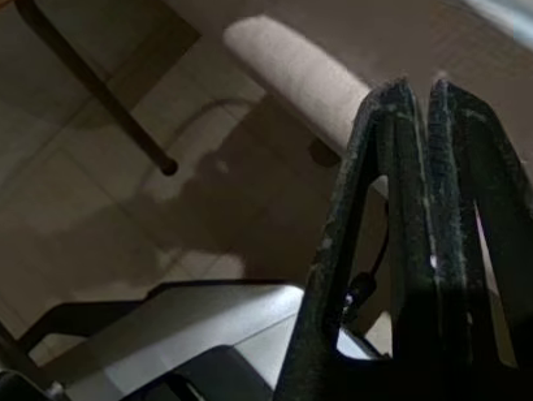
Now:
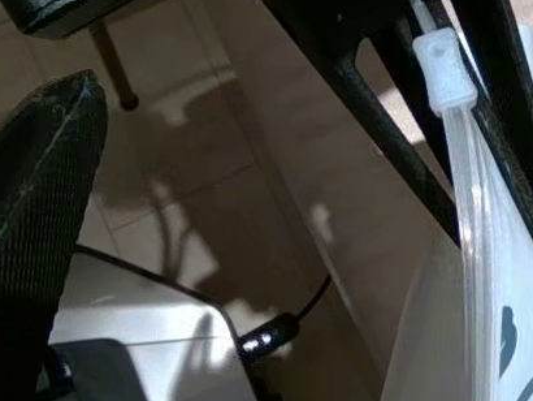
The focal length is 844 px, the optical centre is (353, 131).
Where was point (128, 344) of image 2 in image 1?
[235, 343]
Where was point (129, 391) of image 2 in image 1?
[252, 382]
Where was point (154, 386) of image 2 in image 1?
[269, 369]
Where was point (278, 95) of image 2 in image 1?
[204, 1]
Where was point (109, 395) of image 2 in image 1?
[236, 392]
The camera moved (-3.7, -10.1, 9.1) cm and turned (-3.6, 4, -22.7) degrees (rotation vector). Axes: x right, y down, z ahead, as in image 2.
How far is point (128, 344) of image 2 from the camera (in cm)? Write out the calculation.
Match in image 1: (235, 343)
Lens distortion: small
Corrected for the turn = (235, 343) rotated by (3.6, -4, 22.7) degrees = (114, 218)
Parallax in y = 218 - 344 = -126 px
Pixels from centre = 218 - 131 = 87 px
Depth = (focal length * move down - pixels from centre * move ahead) / parallax = (844 * (-10.1) - 87 * 9.1) / (-126) = (-8524.4 - 791.7) / (-126) = -9316.1 / (-126) = 73.9 cm
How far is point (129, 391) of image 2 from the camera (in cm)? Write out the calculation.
Match in image 1: (252, 382)
Lens distortion: small
Corrected for the turn = (252, 382) rotated by (3.6, -4, 22.7) degrees = (116, 260)
Parallax in y = 260 - 391 = -131 px
Pixels from centre = 260 - 131 = 129 px
Depth = (focal length * move down - pixels from centre * move ahead) / parallax = (844 * (-10.1) - 129 * 9.1) / (-131) = (-8524.4 - 1173.9) / (-131) = -9698.3 / (-131) = 74.0 cm
